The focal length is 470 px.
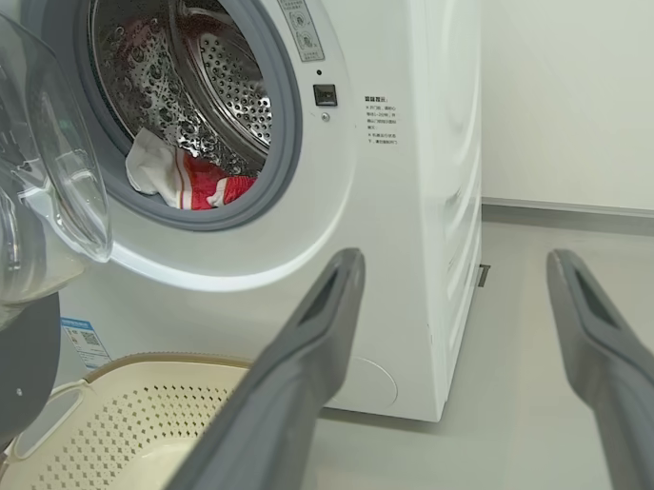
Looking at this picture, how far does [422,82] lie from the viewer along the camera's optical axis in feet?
1.39

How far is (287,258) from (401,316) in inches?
5.93

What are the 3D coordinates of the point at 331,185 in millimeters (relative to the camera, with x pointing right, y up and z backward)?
(6, 64, -510)

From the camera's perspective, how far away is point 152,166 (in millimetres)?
669

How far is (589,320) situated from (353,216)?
1.374ft

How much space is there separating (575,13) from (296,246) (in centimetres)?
69.3

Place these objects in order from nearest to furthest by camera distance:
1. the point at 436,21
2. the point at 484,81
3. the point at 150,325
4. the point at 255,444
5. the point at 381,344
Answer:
1. the point at 255,444
2. the point at 436,21
3. the point at 381,344
4. the point at 150,325
5. the point at 484,81

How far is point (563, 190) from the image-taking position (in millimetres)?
993

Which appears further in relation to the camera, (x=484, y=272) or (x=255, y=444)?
(x=484, y=272)

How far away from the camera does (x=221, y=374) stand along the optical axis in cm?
66.5

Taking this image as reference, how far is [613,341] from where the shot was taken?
8.0 cm

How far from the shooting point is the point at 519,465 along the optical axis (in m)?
0.58

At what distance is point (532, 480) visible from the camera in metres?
0.55

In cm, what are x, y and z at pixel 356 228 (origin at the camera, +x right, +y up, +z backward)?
(3.2, 1.9, -50.9)

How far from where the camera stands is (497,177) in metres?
1.04

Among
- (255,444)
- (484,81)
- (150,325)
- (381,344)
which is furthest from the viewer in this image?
(484,81)

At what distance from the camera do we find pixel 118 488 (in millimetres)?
659

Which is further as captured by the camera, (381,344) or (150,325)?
(150,325)

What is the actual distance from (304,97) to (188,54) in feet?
1.39

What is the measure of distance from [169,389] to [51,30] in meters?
0.45

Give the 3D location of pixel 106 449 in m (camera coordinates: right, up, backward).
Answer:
(-0.275, -0.260, -0.663)

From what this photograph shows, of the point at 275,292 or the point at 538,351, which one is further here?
the point at 538,351

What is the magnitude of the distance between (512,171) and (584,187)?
168 millimetres
